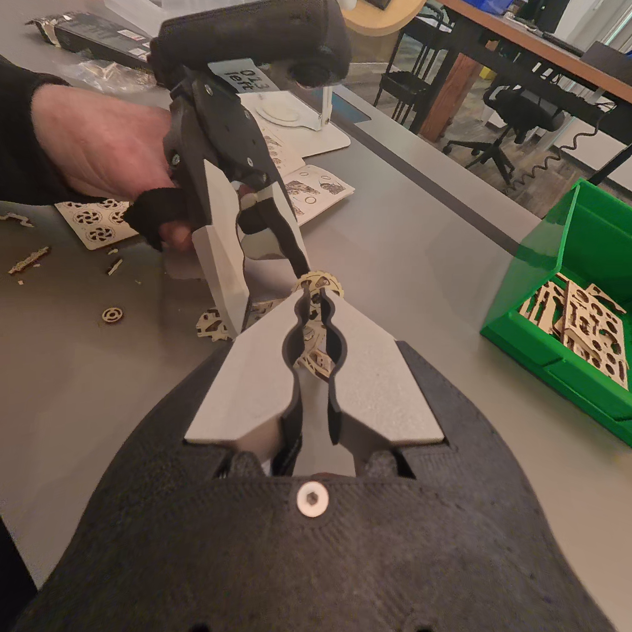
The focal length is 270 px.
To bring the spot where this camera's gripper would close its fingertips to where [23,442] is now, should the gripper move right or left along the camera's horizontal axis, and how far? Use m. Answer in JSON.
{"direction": "left", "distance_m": 0.172}

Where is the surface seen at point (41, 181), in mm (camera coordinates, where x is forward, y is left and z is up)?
(178, 184, 90)

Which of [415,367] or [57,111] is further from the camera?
[57,111]

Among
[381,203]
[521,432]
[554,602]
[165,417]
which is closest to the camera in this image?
[554,602]

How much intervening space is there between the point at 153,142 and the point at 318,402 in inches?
8.25

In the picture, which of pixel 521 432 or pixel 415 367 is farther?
pixel 521 432

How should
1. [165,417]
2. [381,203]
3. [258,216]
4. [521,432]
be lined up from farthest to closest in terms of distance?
[381,203], [521,432], [258,216], [165,417]

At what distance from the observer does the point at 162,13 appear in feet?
1.461

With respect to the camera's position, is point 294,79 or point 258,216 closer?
point 294,79

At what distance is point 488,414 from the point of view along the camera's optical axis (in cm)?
24.7

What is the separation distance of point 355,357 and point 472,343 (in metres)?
0.259

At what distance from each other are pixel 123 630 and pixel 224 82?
0.774ft

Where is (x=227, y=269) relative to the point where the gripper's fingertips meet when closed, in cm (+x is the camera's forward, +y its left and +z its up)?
(-0.2, 5.1, 1.2)

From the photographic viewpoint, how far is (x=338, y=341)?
0.100 meters

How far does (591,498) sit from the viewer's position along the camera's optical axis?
22.7 centimetres

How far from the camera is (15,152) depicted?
6.50 inches

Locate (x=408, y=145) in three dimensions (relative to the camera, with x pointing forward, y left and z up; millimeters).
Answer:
(540, -188, 346)

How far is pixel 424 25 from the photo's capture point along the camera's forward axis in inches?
56.41

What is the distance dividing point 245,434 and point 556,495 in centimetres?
29.5

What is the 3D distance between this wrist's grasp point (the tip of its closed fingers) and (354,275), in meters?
0.159

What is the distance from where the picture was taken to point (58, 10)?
45.8cm

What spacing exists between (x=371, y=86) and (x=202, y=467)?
3790mm

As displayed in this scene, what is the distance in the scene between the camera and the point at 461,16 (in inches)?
47.35

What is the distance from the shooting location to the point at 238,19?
0.140m

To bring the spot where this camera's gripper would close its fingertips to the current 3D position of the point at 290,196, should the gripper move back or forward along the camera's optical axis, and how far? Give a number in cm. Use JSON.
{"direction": "forward", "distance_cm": 17.2}

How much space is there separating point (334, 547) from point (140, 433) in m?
0.051

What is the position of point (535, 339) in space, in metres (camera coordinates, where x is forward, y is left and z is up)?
(0.249, -0.206, -0.022)
